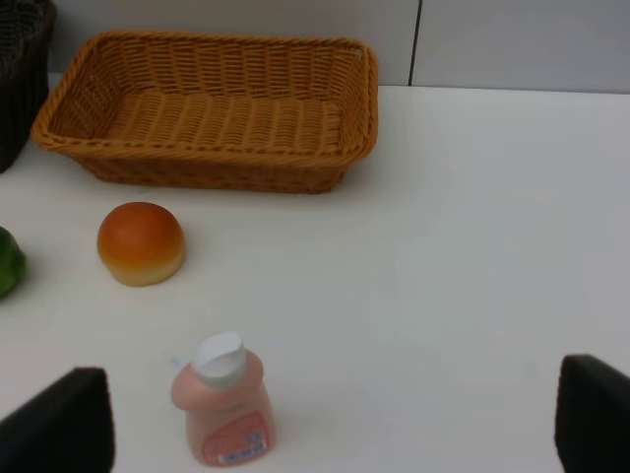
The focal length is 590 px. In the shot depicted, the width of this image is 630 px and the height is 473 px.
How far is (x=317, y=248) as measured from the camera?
19.94 inches

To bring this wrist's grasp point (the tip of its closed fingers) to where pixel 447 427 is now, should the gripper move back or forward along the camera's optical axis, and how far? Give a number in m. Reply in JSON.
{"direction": "forward", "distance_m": 0.275}

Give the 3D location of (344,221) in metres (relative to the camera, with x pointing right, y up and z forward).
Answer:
(0.028, 0.018, 0.530)

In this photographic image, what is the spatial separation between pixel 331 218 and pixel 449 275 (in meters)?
0.117

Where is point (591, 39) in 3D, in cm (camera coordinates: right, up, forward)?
(29.1, 21.0, 62.6)

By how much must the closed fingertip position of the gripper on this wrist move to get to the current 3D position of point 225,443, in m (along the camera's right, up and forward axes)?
(-0.056, -0.089, 0.233)

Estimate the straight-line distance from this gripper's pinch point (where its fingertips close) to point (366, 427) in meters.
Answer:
0.292

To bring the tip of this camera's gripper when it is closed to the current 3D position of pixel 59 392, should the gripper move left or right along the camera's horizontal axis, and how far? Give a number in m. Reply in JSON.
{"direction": "left", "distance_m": 0.049}

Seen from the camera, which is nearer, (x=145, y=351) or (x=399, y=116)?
(x=145, y=351)

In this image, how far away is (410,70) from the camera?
66.9 cm

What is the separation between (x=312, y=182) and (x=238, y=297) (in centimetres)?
12.9

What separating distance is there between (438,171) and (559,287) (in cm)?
16.3

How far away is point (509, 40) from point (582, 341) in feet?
1.132

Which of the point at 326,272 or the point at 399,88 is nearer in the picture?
the point at 326,272

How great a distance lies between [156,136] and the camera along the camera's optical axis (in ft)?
1.994

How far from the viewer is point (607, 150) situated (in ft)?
1.972

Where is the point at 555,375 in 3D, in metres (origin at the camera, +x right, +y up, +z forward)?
(0.171, -0.095, 0.422)

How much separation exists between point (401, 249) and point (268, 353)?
0.492 ft

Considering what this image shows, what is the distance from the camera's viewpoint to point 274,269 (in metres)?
0.491

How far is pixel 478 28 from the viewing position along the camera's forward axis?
62.7cm

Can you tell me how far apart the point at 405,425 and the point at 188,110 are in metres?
0.407

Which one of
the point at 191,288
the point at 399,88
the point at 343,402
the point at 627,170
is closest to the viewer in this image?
the point at 343,402

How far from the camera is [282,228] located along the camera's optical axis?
20.64 inches

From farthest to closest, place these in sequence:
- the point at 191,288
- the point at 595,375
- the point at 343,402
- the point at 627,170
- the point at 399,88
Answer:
the point at 399,88 > the point at 627,170 > the point at 191,288 > the point at 343,402 > the point at 595,375

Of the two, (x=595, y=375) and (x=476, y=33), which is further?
(x=476, y=33)

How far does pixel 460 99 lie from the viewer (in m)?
0.664

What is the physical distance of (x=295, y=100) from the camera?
652mm
